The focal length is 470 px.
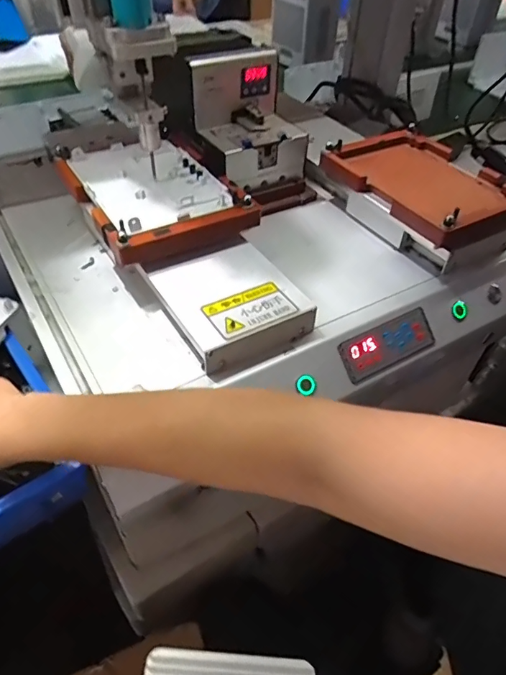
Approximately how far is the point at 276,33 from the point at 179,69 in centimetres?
105.2

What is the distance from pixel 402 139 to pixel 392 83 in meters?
0.217

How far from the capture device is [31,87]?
1537 mm

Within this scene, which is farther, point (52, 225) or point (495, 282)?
point (52, 225)

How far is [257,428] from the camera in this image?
288 millimetres

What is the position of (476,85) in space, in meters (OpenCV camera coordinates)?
(0.598, -0.668, 1.297)

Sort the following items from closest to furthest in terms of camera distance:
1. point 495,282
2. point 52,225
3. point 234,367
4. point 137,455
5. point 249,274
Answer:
point 137,455, point 234,367, point 249,274, point 495,282, point 52,225

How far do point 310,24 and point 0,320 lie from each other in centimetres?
125.1

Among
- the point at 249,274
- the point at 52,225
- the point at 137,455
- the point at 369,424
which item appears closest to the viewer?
the point at 369,424

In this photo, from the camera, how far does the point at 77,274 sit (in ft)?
1.713

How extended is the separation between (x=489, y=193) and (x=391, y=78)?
1.103 feet

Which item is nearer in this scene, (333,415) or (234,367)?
(333,415)

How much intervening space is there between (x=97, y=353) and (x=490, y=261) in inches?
17.66

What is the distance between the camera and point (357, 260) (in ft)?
1.897

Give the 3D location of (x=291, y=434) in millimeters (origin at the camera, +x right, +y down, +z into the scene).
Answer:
(24, 59, 283)

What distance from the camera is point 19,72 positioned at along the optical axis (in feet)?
4.944

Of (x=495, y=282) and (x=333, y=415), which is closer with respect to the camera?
(x=333, y=415)

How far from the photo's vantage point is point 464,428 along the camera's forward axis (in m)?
0.260

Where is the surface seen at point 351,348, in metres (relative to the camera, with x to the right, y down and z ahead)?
(0.099, 0.012, 0.470)

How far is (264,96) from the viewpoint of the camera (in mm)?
635

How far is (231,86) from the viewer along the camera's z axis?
595mm

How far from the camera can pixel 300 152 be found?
24.48 inches

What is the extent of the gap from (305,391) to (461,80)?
1266mm
